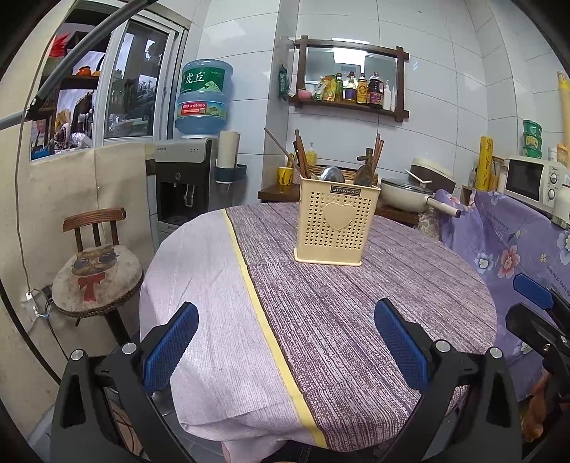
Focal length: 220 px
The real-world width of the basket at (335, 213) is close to thirteen centimetres.
